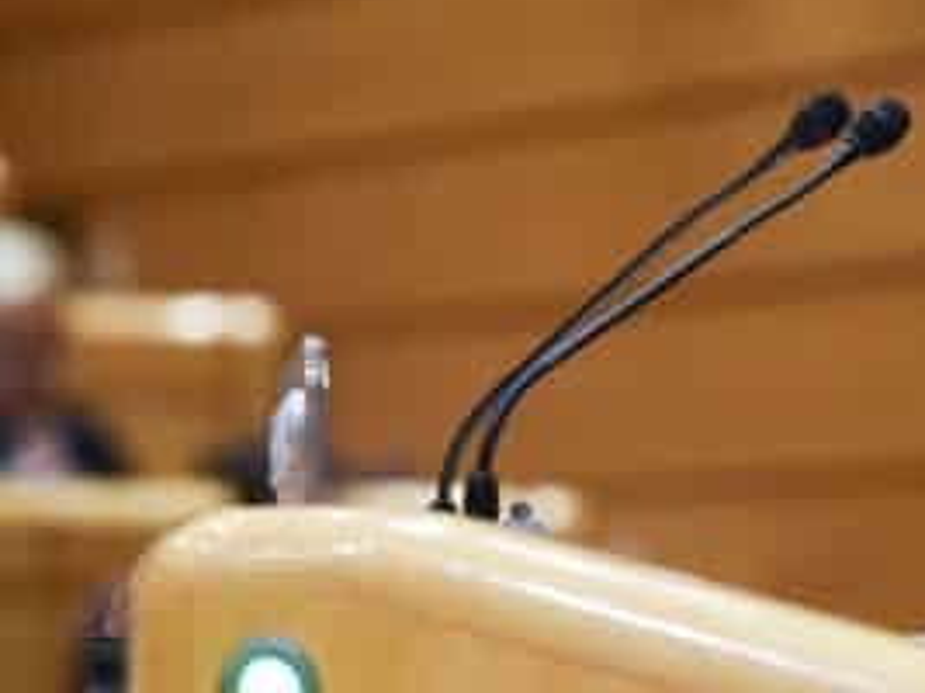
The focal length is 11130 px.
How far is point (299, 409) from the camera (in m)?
5.78
